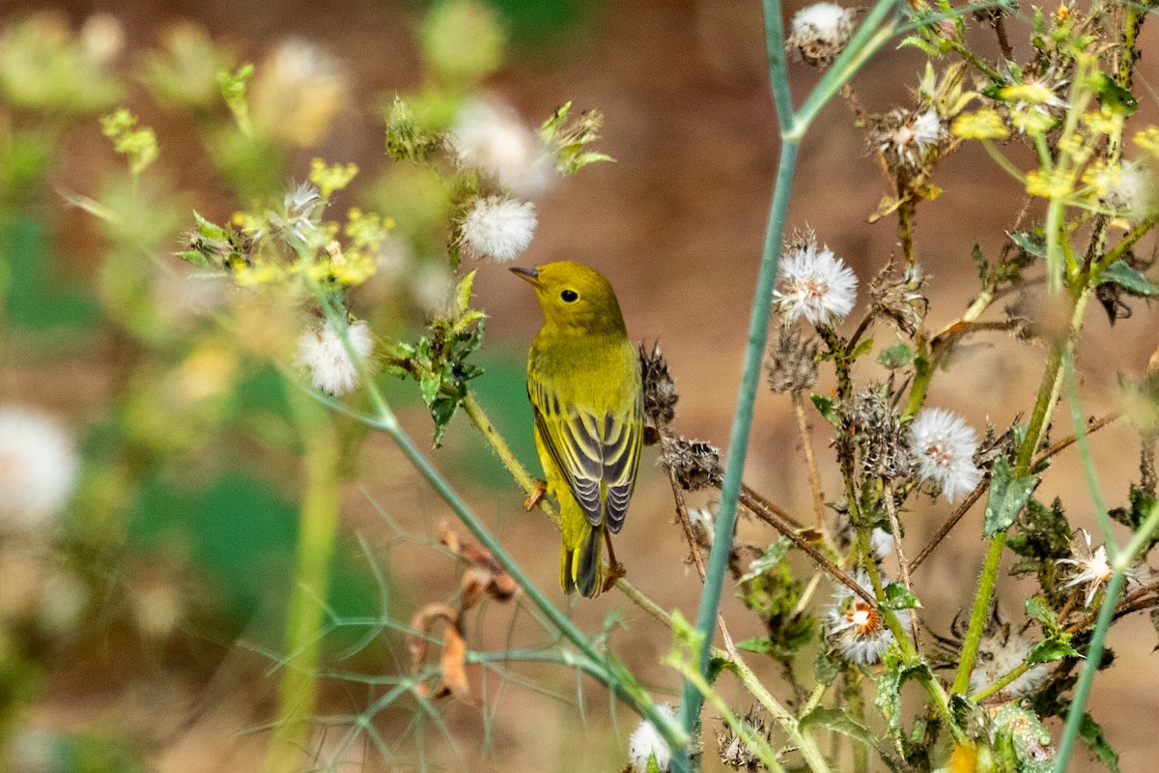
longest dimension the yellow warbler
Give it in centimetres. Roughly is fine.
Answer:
about 11cm
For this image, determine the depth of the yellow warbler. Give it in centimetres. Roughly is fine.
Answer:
about 59cm
